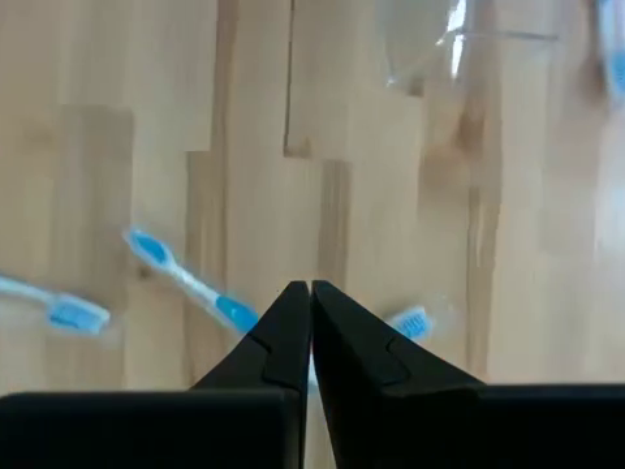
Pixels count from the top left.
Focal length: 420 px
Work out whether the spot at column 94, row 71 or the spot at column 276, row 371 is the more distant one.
spot at column 94, row 71

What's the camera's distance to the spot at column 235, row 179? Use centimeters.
25.4

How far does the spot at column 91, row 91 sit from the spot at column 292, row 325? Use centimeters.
22.3

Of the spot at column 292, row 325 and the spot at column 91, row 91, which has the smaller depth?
spot at column 292, row 325

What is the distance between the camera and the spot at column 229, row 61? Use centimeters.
25.1

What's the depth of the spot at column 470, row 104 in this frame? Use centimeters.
28.6

